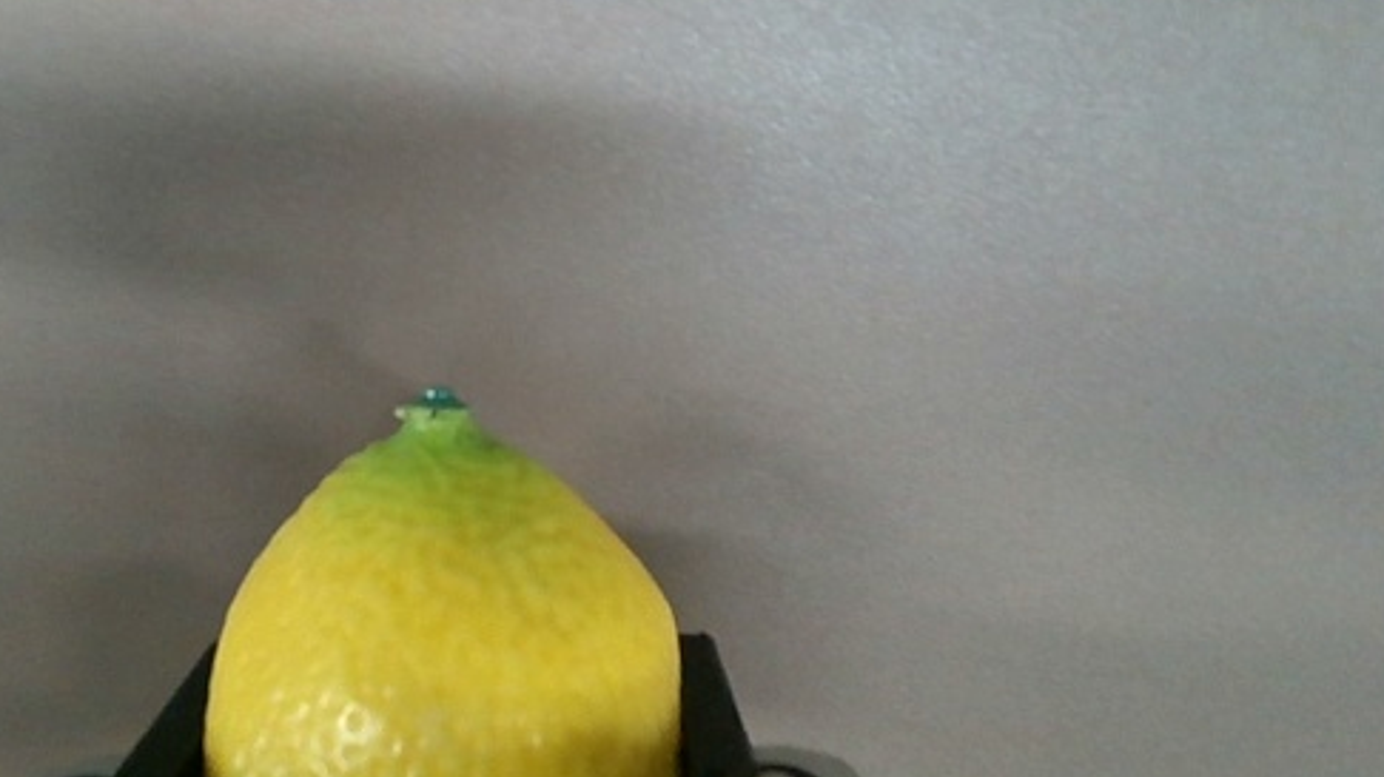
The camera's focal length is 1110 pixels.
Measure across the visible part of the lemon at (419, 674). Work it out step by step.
Real span ≈ 5.0 cm
Opposite edges: (212, 674), (676, 674)
Apparent span = 676 - 212 = 464 px
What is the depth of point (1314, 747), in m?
0.19
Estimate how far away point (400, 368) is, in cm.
18.1
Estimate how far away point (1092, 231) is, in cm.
17.5
